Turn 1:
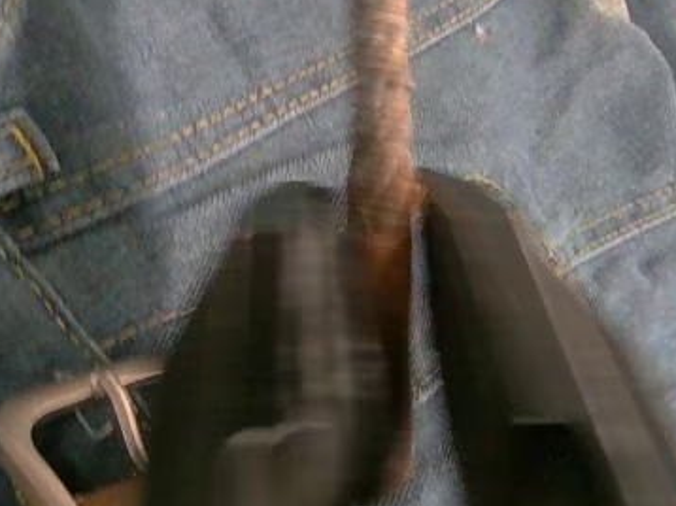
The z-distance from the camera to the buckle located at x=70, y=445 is 12.4 centimeters.
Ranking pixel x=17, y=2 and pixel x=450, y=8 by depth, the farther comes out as pixel x=450, y=8.
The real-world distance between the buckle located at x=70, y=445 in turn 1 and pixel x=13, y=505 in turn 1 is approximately 1.2 centimeters.
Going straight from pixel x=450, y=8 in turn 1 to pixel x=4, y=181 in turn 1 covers 15.8 centimeters.
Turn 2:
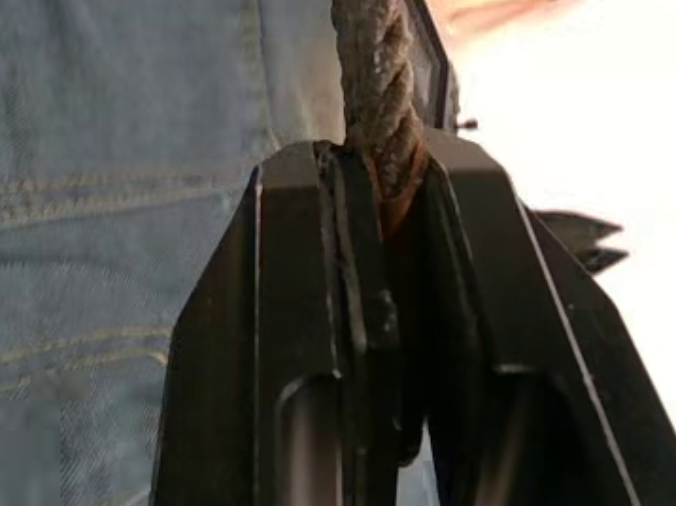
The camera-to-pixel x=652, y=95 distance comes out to 58.3 centimeters.
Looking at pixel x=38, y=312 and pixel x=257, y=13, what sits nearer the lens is pixel x=38, y=312.
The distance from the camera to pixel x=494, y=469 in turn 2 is 6.5 centimeters.
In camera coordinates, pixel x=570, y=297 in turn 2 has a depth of 6.6 centimeters.
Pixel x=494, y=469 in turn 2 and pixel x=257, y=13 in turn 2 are 25.5 centimeters apart.
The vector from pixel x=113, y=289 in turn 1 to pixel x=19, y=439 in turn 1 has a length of 3.4 centimeters.
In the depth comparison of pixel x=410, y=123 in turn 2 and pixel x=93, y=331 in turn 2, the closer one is pixel x=410, y=123 in turn 2.
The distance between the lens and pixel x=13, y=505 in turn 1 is 11.6 centimeters.
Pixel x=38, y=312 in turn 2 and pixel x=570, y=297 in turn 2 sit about 14.4 centimeters from each other.
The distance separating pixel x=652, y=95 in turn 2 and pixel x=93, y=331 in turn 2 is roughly 52.2 centimeters.
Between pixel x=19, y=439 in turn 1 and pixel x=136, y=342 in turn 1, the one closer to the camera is pixel x=19, y=439 in turn 1.
